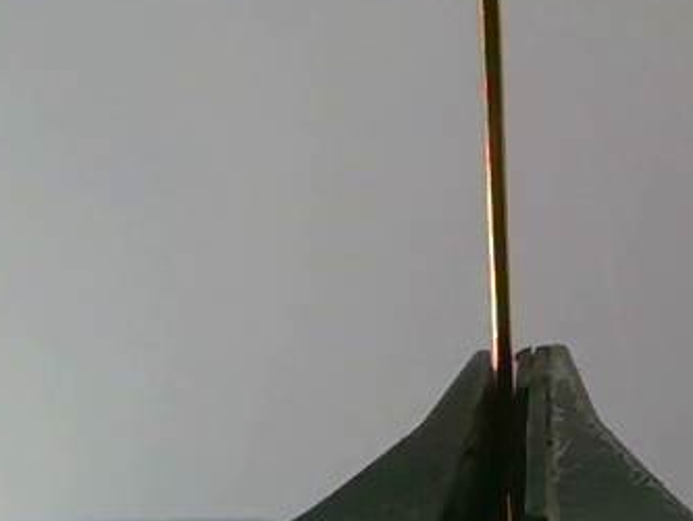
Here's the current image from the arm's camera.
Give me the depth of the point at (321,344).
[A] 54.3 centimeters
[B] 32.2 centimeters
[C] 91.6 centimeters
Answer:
A
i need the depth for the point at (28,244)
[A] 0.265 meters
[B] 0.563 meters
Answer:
B
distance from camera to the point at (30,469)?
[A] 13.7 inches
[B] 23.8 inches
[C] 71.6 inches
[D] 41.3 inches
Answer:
B
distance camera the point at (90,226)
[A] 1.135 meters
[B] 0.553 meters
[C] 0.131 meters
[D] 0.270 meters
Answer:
B
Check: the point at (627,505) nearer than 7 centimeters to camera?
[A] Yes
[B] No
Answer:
B
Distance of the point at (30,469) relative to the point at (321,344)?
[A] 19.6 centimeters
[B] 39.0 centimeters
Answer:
A
